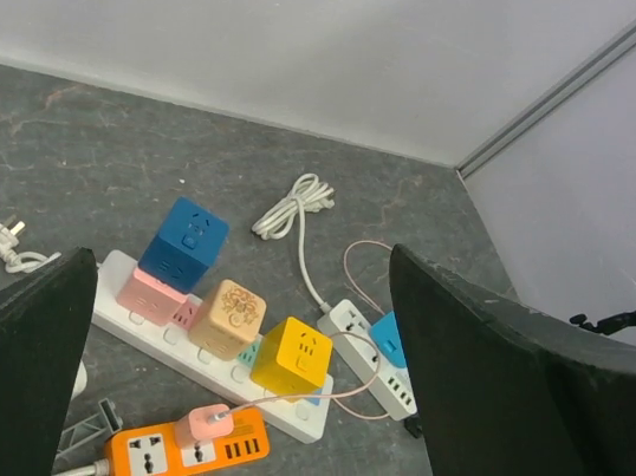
Suppose a camera move to centre the orange power strip is too small. Which side of centre will the orange power strip still be on, left or right?
Left
Is nudging the pink plug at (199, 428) to the left in the camera frame the way to close the gap between it and the gripper?
No
Judged from the camera's view, is the sentence 'the pink plug is not on the gripper's right' true or false?
True
